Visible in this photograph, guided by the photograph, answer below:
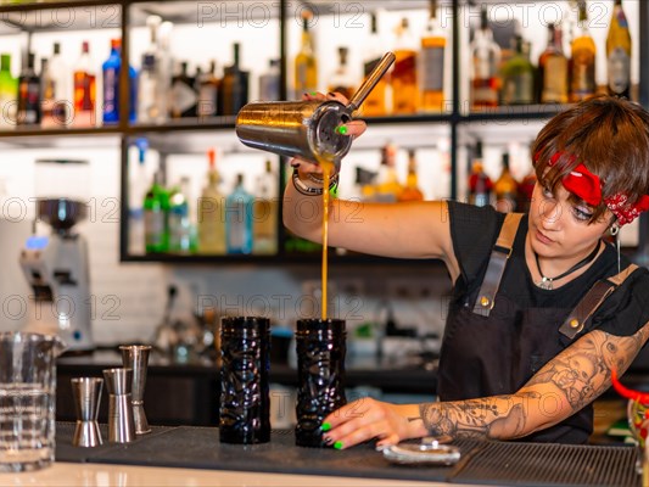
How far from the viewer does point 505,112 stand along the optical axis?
3257 mm

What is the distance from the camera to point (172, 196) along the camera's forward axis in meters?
3.72

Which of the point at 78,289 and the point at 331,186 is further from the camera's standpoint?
the point at 78,289

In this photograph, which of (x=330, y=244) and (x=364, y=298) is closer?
(x=330, y=244)

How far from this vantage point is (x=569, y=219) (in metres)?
1.88

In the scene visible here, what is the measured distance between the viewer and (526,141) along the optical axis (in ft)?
11.4

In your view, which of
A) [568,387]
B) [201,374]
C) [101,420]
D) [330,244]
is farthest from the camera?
[201,374]

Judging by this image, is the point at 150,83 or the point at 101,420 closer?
the point at 101,420

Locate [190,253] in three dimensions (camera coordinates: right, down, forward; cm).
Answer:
(-47, 4, 360)

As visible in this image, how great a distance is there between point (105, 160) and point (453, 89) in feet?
4.87

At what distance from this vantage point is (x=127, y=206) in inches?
143

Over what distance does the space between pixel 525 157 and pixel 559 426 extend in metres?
1.67

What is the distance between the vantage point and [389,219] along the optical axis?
6.97 ft

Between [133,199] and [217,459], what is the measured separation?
96.2 inches

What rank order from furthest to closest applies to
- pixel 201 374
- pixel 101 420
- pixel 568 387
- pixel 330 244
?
pixel 201 374
pixel 101 420
pixel 330 244
pixel 568 387

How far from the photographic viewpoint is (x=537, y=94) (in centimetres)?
333

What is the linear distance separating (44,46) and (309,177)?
2.52 m

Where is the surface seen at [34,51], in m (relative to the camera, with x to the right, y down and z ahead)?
(-1.16, -0.77, 4.08)

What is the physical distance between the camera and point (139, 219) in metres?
3.68

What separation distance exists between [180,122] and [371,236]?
1631 millimetres

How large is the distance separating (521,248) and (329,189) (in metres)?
0.49

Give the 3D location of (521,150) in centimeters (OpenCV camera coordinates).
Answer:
(68, -32, 350)

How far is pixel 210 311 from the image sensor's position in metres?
3.73
